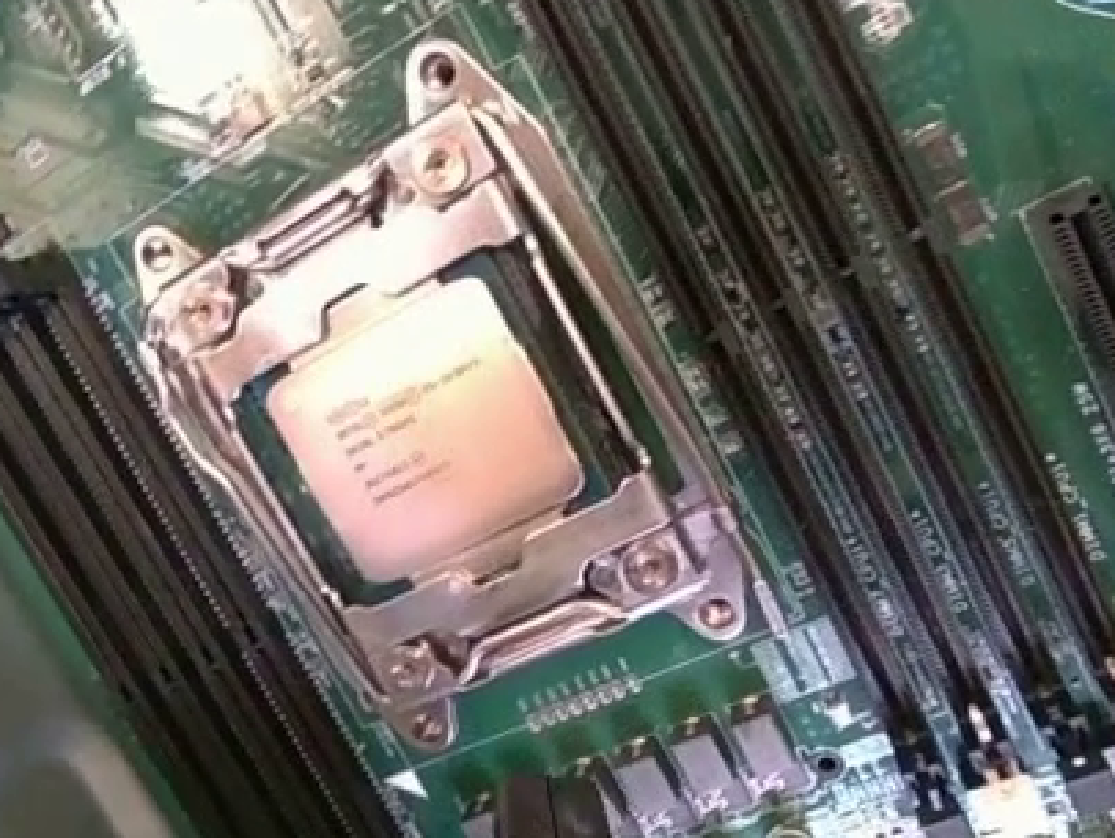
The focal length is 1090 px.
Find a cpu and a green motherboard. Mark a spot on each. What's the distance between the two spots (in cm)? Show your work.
Cpu: at (424, 429), depth: about 17.3 cm
Green motherboard: at (904, 122), depth: about 15.1 cm
Offset in the image plane: about 8.0 cm
Depth offset = 17.3 - 15.1 = 2.2 cm
Straight-line distance = sqrt(offset in the image plane^2 + depth offset^2) = sqrt(8.0^2 + 2.2^2) = 8.3 cm
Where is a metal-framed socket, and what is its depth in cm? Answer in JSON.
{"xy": [641, 575], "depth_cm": 17.3}
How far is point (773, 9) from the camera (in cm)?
14.8
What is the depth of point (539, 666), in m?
0.19
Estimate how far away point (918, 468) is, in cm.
16.1
